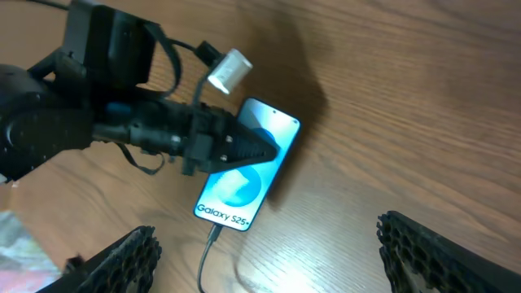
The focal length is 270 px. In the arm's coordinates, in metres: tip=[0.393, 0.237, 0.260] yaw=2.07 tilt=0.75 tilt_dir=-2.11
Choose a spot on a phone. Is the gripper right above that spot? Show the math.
Phone: pixel (236, 190)
Where the gripper would land: (349, 211)
Offset right in the image ≈ -0.118 m
Offset up in the image ≈ 0.027 m
Image right, in the arm's axes = (cos(yaw), sin(yaw)) = (cos(2.07), sin(2.07)) = (-0.479, 0.878)
Image up, in the arm's axes = (-sin(yaw), cos(yaw)) = (-0.878, -0.479)
Move = offset right × image right + offset up × image up = -0.118 × (-0.479, 0.878) + 0.027 × (-0.878, -0.479) = (0.033, -0.117) m
Target = tip + move = (0.393, 0.237) + (0.033, -0.117) = (0.426, 0.120) m
Length of the move = √(0.033² + (-0.117)²) = 0.122 m
Lined up (within 0.02 m)? 0.122 ≥ 0.02, so no
